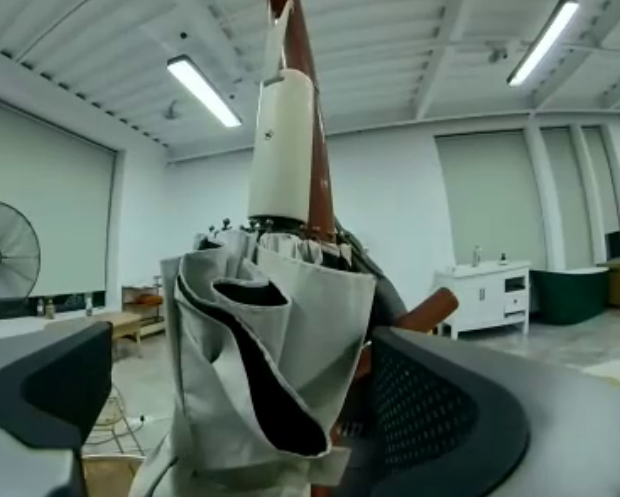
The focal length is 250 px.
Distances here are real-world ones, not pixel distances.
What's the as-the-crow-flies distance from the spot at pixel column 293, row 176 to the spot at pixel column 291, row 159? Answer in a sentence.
In the real scene, the spot at pixel column 293, row 176 and the spot at pixel column 291, row 159 are separated by 0.01 m, point to point.
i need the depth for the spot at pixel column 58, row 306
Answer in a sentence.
The spot at pixel column 58, row 306 has a depth from the camera of 1.92 m.
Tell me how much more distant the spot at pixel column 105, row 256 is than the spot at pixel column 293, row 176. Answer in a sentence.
With the spot at pixel column 293, row 176 set to zero depth, the spot at pixel column 105, row 256 sits at 2.44 m.
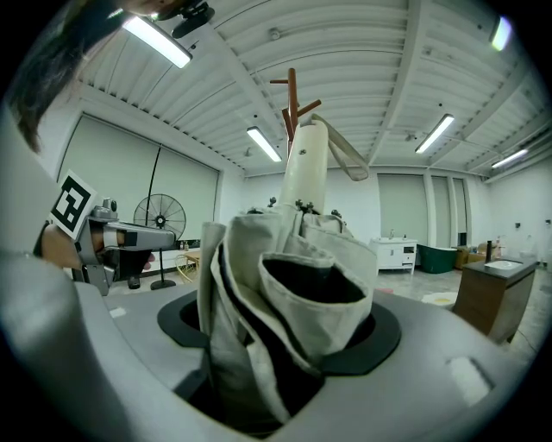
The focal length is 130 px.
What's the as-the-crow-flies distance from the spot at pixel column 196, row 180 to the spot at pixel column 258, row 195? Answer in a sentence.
In the real scene, the spot at pixel column 196, row 180 and the spot at pixel column 258, row 195 are separated by 1.85 m, point to point.
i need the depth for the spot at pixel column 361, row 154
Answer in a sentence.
The spot at pixel column 361, row 154 has a depth from the camera of 2.69 m.
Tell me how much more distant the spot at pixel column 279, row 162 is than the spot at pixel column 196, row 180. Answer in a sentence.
With the spot at pixel column 196, row 180 set to zero depth, the spot at pixel column 279, row 162 sits at 0.76 m.
